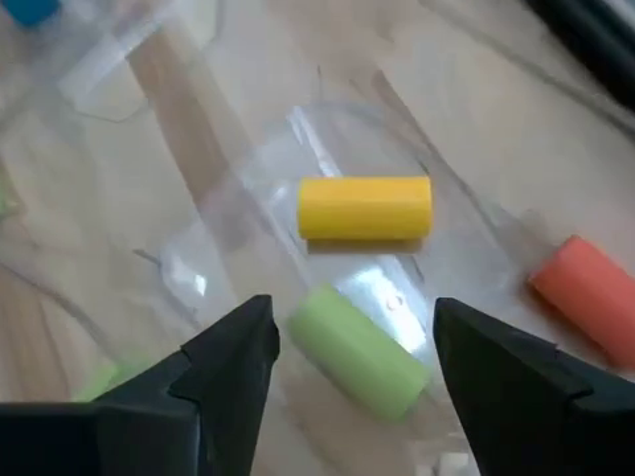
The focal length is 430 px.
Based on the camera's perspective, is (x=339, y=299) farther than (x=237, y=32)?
No

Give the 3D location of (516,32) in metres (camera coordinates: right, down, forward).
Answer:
(0.119, -0.123, 0.255)

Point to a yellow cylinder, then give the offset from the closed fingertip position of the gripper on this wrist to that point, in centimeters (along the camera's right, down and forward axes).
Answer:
(365, 209), offset (1.2, -3.2, 8.7)

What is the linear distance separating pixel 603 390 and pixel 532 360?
0.45 inches

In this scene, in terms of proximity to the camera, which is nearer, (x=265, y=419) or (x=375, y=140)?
(x=265, y=419)

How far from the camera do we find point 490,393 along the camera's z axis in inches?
3.11

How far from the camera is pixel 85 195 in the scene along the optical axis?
0.816ft

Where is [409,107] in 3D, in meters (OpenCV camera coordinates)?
(0.053, -0.075, 0.246)

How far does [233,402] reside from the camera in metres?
0.07

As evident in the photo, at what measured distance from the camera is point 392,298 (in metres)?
0.21

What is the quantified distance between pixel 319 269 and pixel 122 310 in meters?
0.11

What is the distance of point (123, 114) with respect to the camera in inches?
10.39

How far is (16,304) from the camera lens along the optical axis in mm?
232

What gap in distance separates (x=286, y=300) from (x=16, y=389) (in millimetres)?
148

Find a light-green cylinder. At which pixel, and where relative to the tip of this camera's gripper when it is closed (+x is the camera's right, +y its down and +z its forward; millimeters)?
[357, 351], offset (8, 33, 87)

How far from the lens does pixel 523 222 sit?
0.718 feet

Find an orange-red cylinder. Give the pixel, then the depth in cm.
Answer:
[614, 314], 17.9 cm

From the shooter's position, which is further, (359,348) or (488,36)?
(488,36)

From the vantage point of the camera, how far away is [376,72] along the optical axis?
0.26 m

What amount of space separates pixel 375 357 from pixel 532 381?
13.2cm
